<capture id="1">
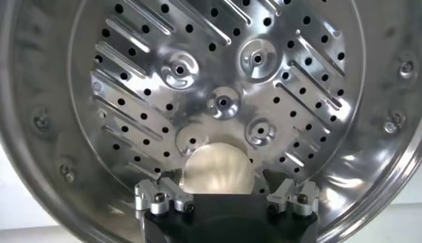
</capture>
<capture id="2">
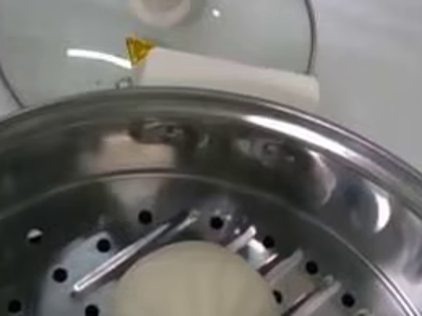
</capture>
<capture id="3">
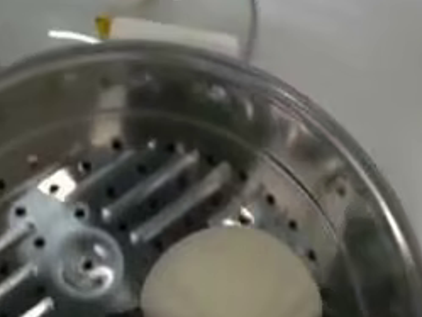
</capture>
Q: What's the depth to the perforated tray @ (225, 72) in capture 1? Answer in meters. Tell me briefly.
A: It's about 0.203 m away.
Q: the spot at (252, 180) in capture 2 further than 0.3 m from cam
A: No
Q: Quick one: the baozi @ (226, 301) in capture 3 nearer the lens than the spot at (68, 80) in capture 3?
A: Yes
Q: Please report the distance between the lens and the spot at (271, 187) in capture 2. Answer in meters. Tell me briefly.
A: Roughly 0.252 m from the viewpoint.
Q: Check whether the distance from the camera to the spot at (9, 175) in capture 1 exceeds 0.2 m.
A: Yes
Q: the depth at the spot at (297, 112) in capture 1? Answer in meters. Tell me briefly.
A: Looks like 0.223 m.
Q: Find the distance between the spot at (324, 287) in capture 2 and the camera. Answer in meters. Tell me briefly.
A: Maybe 0.257 m.
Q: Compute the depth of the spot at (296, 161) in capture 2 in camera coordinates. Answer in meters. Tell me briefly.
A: About 0.234 m from the camera.
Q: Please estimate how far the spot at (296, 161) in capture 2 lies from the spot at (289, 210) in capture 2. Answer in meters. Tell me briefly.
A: Somewhere around 0.034 m.
